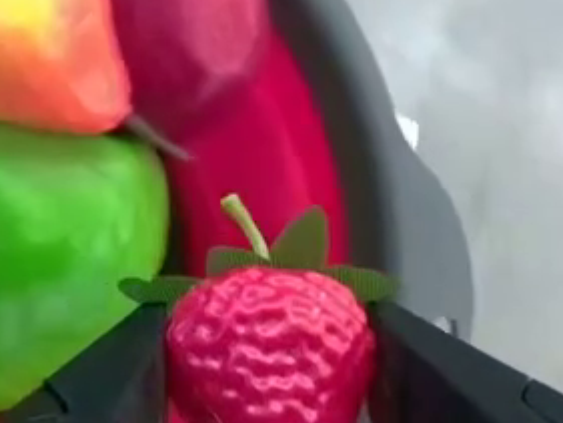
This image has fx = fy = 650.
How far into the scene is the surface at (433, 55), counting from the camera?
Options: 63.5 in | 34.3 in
63.5 in
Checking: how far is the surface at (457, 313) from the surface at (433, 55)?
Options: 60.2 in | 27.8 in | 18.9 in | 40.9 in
60.2 in
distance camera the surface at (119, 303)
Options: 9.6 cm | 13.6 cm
13.6 cm
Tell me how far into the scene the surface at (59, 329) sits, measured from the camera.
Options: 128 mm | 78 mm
128 mm
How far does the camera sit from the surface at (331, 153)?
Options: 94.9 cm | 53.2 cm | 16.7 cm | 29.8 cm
16.7 cm
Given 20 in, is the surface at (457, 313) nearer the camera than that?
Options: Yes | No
Yes
